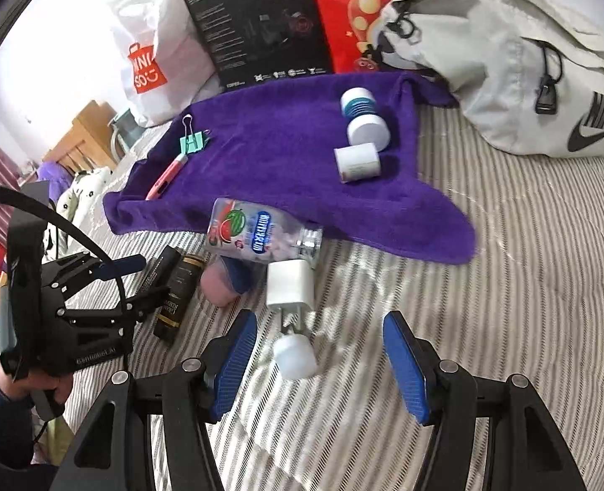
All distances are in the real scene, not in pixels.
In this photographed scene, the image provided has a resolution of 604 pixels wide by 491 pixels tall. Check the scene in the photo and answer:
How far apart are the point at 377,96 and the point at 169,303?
0.996 feet

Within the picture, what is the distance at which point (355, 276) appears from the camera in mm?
172

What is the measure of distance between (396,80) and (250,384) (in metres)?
0.32

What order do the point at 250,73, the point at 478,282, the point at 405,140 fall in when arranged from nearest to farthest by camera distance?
the point at 478,282
the point at 405,140
the point at 250,73

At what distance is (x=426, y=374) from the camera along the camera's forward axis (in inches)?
2.66

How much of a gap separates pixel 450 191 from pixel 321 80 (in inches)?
8.15

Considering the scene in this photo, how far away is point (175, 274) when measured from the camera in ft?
0.68

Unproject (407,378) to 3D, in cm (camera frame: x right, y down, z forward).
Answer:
(3.6, 4.7, 7.6)

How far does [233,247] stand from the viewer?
170mm

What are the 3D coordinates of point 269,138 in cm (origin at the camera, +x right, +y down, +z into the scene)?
(-3.9, -12.3, 27.7)

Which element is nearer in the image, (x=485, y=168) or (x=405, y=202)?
(x=405, y=202)

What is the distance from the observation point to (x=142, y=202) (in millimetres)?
239

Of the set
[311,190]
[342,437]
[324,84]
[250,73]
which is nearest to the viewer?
[342,437]

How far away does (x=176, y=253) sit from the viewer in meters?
0.22

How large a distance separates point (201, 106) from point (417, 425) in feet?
1.49

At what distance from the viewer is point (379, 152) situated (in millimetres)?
218

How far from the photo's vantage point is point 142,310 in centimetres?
17.9

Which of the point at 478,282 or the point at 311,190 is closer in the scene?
the point at 478,282

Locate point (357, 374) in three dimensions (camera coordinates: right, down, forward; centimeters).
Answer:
(3.3, 7.8, 13.9)

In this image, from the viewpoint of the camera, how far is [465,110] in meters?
0.20

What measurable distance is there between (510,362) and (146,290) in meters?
0.28

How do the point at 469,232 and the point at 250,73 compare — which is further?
the point at 250,73

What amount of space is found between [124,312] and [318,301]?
15.1cm
